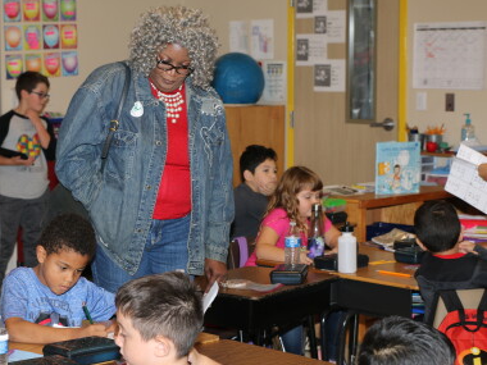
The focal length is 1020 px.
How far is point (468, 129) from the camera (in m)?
7.13
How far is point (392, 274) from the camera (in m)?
4.54
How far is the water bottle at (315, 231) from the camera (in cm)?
511.7
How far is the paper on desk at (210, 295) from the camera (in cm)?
290.8
